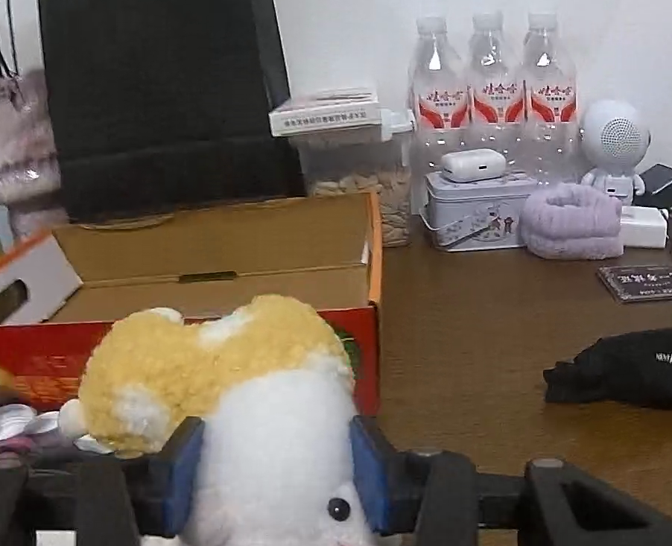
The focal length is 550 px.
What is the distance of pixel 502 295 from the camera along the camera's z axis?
0.422 m

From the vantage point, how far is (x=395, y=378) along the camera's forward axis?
0.333 m

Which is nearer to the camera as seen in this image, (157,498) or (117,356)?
(157,498)

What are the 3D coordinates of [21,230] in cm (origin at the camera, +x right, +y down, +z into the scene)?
(-36.7, -5.3, 57.8)

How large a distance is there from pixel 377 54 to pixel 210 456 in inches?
21.32

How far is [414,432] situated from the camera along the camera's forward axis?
285mm

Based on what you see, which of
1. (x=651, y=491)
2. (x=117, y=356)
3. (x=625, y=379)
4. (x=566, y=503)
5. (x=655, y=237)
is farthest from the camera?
(x=655, y=237)

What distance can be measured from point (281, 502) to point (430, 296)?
33.4 centimetres

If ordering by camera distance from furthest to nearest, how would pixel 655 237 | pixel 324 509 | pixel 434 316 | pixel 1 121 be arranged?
pixel 1 121 → pixel 655 237 → pixel 434 316 → pixel 324 509

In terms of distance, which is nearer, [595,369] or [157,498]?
[157,498]

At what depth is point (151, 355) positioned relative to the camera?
0.463ft

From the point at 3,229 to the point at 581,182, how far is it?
689 mm

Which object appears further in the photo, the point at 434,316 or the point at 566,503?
the point at 434,316

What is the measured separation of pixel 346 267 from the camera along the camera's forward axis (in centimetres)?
49.1

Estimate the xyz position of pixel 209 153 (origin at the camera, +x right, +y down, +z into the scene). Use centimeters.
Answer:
(-12.1, -11.7, 52.2)

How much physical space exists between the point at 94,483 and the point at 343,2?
581 mm

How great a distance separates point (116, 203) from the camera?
1.823 ft

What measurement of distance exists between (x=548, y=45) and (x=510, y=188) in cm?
18.4

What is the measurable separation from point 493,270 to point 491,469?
0.799ft

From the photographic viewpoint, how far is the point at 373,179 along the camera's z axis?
51.7cm

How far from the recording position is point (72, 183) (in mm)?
552

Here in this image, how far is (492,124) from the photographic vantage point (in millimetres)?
544

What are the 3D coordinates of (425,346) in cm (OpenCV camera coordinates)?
(6.0, 4.8, 36.5)
